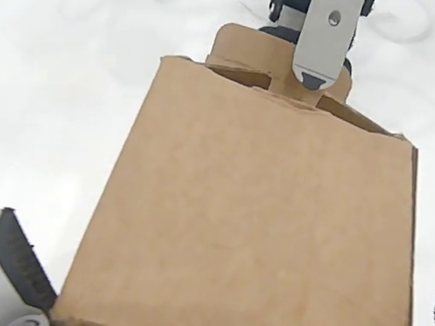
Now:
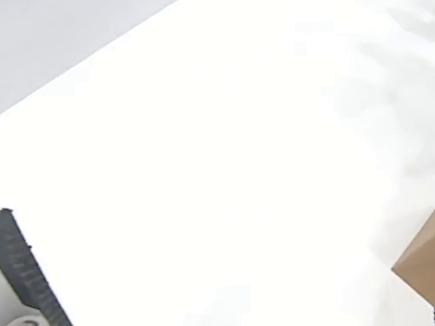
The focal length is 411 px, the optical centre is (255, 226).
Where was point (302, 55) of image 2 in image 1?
out of view
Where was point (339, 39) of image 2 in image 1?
out of view
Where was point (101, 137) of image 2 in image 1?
out of view
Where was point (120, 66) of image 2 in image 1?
out of view
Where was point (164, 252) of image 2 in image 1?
out of view
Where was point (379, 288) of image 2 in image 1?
out of view
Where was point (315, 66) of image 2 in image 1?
out of view
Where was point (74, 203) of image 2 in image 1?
out of view
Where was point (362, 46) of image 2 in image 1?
out of view
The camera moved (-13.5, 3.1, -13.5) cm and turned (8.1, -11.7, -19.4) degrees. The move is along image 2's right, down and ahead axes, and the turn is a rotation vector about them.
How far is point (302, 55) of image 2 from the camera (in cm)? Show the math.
In image 1: out of view, so can't triangulate
Depth by eye ≈ 37.7 cm
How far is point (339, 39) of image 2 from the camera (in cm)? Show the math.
In image 1: out of view, so can't triangulate
Depth by eye ≈ 40.3 cm
